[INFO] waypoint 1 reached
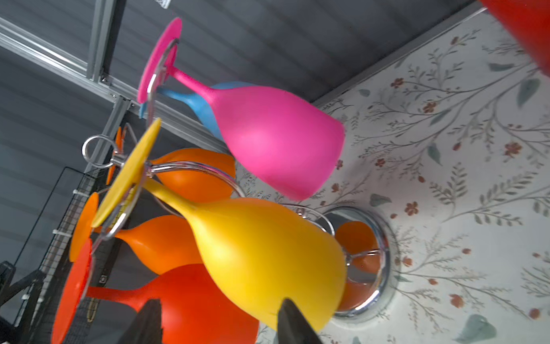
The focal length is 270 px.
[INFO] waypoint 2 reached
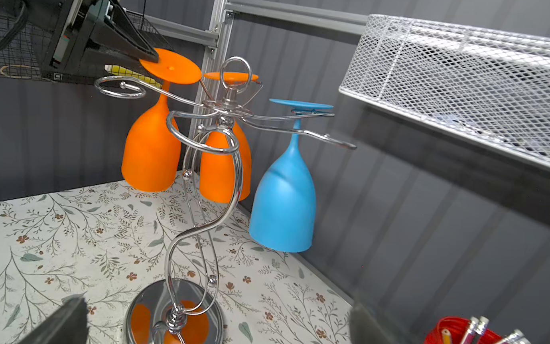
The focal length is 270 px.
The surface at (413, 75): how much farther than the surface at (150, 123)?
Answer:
The gap is 6.4 centimetres.
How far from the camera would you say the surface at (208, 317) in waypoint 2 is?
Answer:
That's 40.4 centimetres.
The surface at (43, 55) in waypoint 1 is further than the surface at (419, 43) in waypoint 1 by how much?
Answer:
About 8.8 centimetres.
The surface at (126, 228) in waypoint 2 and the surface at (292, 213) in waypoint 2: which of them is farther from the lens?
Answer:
I'd go with the surface at (126, 228) in waypoint 2.
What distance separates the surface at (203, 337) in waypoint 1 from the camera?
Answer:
The surface at (203, 337) in waypoint 1 sits about 26.3 centimetres away.
